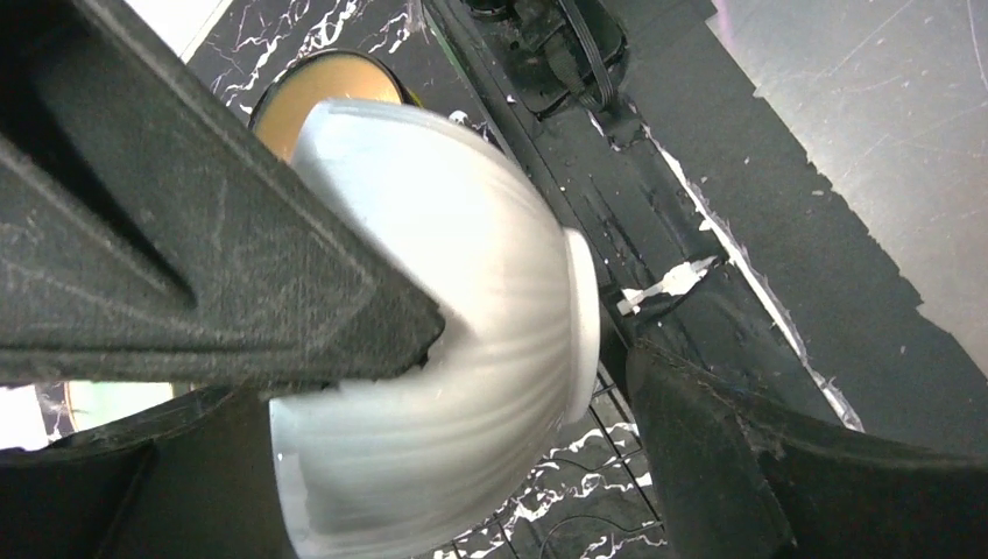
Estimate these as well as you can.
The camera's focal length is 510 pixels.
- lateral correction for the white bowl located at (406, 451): left
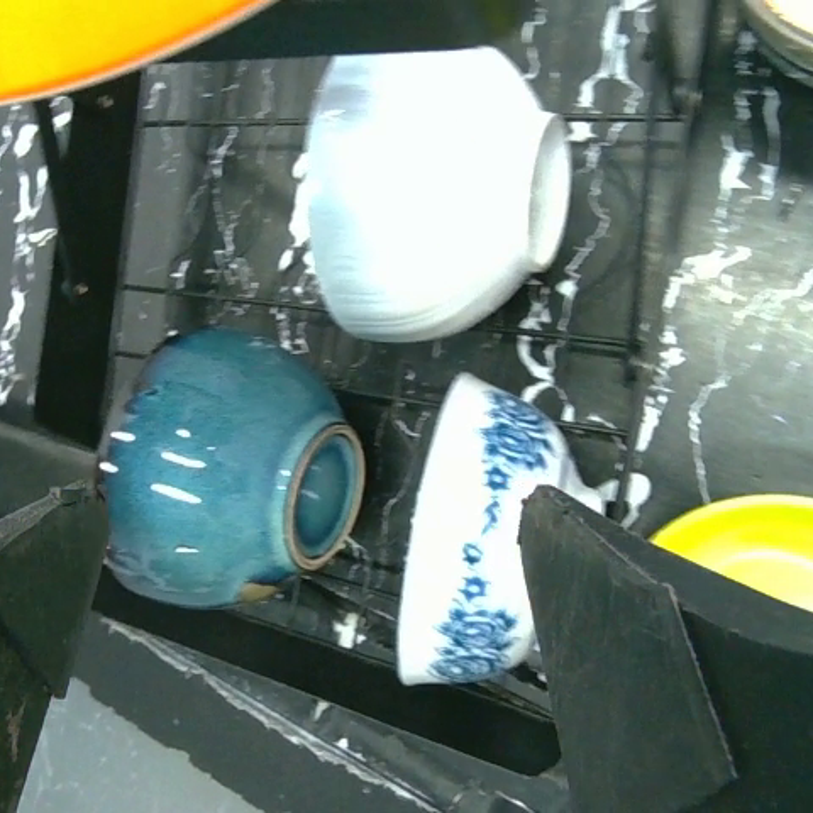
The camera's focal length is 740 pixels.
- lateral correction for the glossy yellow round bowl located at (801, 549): right
